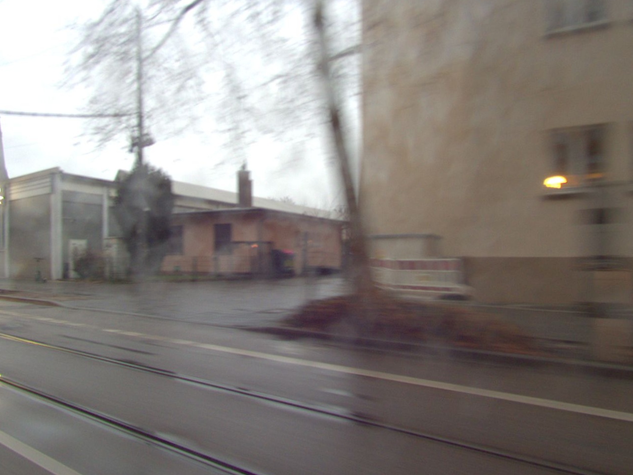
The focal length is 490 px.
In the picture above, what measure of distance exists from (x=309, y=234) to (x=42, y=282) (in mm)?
15242

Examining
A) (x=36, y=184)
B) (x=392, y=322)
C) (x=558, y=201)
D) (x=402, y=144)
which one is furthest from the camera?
(x=36, y=184)

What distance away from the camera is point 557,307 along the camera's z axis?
40.3 ft

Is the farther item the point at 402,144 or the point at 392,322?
the point at 402,144

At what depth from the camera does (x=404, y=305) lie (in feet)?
27.5

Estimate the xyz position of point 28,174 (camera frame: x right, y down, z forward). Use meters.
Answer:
(-16.35, -3.50, 26.50)

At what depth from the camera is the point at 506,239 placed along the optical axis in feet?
42.1

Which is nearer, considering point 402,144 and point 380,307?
point 380,307

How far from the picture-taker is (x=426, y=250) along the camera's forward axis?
16.9 m

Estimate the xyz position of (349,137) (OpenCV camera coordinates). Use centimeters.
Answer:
(56, -173, 891)

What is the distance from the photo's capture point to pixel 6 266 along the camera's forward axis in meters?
27.8

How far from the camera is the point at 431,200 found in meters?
21.2

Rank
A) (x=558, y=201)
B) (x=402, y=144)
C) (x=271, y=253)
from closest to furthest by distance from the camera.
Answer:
1. (x=558, y=201)
2. (x=402, y=144)
3. (x=271, y=253)

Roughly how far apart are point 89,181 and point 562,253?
2358 cm

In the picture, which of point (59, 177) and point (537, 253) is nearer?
point (537, 253)

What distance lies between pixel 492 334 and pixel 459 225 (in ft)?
45.2

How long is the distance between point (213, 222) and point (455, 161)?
39.3ft

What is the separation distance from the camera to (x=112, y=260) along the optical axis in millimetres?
21771

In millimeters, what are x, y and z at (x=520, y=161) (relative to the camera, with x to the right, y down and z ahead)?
(4931, -1804, 12738)

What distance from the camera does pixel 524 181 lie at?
12703mm

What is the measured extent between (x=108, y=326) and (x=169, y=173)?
14.6 meters

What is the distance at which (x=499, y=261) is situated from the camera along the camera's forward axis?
12.9 metres

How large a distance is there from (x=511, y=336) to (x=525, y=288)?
5686 mm
